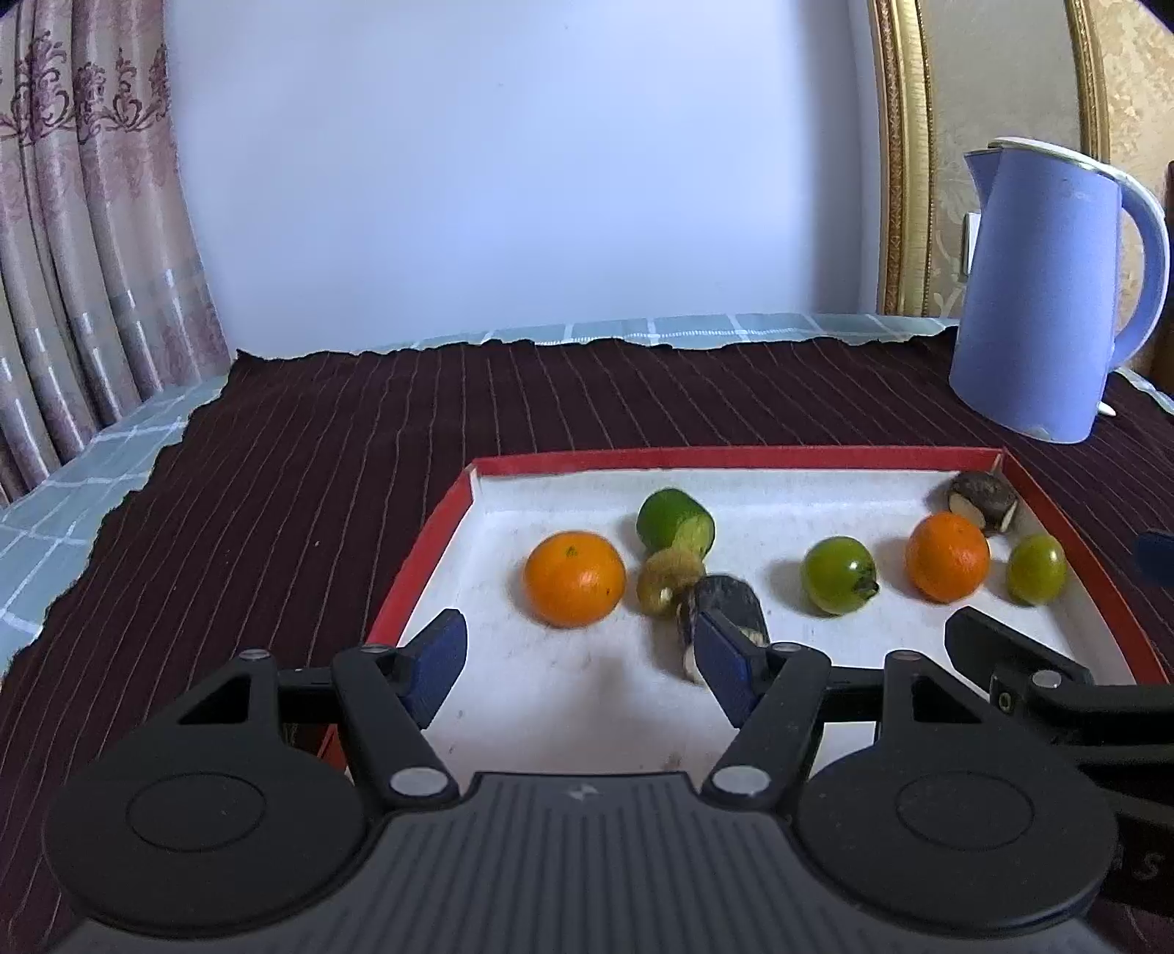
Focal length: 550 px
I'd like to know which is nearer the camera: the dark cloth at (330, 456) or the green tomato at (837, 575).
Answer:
The green tomato is in front.
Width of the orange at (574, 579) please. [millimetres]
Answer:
The orange at (574, 579): about 43 mm.
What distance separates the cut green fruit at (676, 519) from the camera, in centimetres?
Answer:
Around 24 cm.
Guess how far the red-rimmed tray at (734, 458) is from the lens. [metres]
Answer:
Close to 0.27 m.
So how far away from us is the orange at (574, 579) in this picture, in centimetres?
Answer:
Close to 21 cm.
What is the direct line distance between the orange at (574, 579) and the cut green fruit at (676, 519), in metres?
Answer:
About 0.06 m apart.
